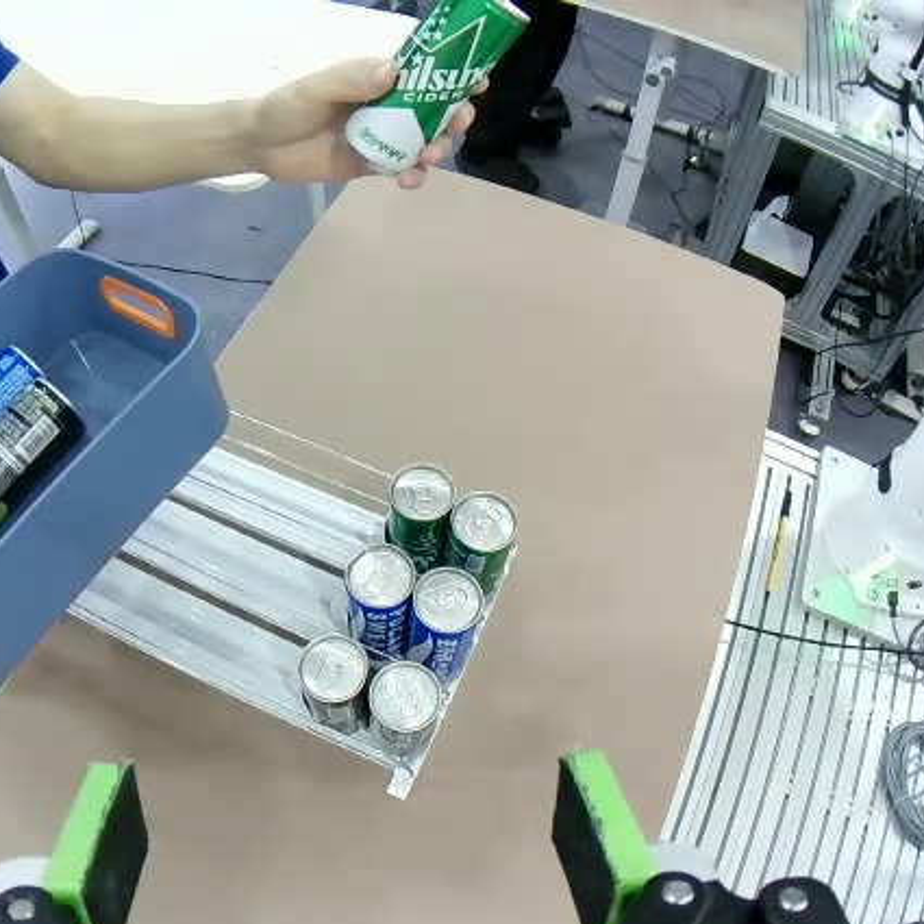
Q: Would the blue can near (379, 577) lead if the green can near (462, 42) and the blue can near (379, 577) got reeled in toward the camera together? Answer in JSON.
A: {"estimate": "no"}
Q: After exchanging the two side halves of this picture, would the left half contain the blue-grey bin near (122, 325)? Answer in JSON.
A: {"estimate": "no"}
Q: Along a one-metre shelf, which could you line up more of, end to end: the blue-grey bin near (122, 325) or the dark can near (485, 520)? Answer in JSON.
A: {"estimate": "the dark can"}
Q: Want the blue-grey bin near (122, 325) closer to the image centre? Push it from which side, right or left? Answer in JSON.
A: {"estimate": "left"}
